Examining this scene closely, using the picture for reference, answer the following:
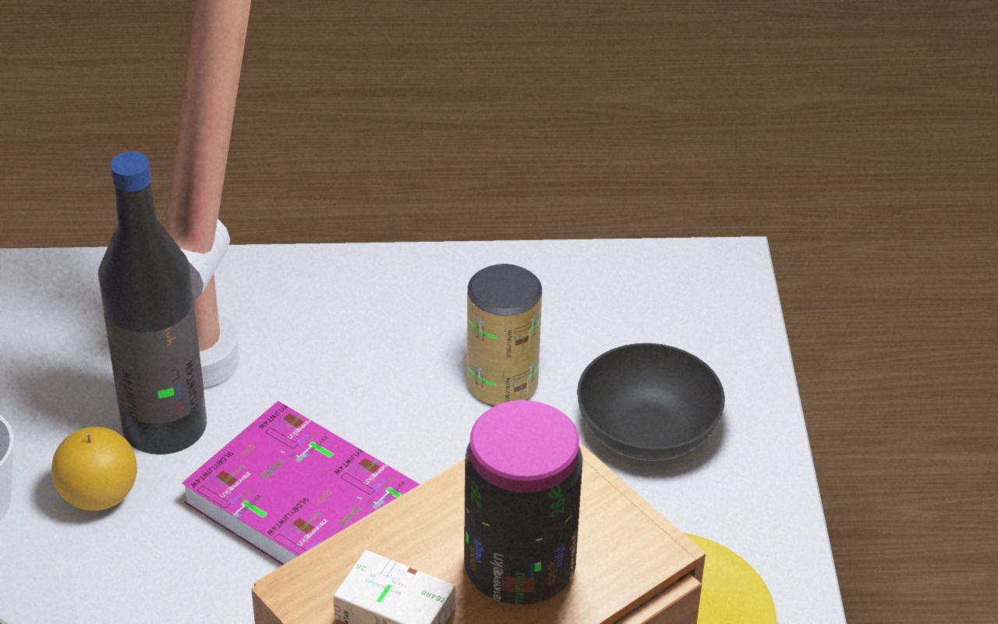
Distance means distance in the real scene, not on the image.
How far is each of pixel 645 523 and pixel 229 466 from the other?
0.495m

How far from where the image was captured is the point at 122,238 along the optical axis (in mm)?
1703

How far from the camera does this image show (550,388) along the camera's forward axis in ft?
6.282

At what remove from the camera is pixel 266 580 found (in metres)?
1.395

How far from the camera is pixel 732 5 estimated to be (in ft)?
12.581

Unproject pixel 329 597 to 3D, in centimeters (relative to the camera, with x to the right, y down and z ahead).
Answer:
(-11.2, 18.9, 138.6)

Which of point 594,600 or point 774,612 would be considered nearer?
point 594,600

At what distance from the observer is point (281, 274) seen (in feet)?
6.628

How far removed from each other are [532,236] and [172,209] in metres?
1.614

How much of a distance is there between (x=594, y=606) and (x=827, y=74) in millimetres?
2440

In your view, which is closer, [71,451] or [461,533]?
[461,533]

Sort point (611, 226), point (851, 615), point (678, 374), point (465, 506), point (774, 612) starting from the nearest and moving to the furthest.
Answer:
point (465, 506)
point (774, 612)
point (678, 374)
point (851, 615)
point (611, 226)

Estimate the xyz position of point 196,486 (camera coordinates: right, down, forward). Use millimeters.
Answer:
(-258, 149, 1785)

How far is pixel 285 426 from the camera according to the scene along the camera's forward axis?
1838mm

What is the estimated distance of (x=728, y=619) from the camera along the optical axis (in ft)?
5.638

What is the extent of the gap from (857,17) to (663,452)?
217.6 cm

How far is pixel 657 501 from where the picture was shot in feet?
5.960
